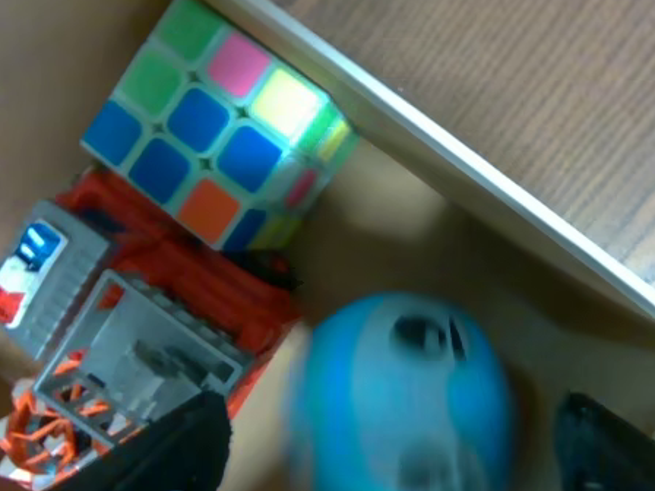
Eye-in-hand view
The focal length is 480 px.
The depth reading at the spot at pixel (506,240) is 0.176 m.
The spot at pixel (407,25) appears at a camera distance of 0.186 m.
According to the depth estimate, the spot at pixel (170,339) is 0.134 m from the camera.
